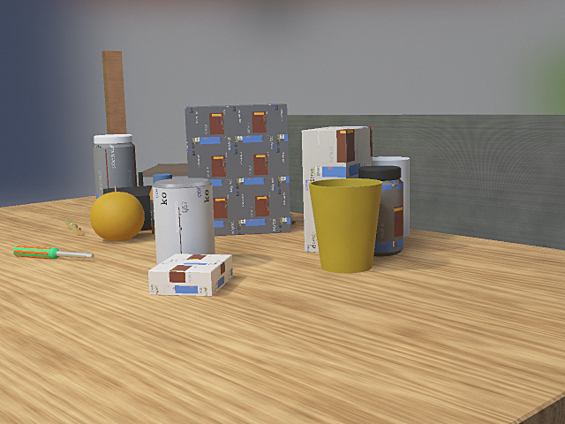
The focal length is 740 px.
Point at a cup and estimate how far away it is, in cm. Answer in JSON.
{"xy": [346, 223], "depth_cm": 86.2}
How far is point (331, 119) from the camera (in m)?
1.65
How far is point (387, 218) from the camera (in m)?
0.95
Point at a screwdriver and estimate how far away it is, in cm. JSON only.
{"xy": [47, 253], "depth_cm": 100.1}
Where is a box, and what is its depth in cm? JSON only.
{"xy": [191, 275], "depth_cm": 79.4}
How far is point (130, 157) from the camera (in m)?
1.34
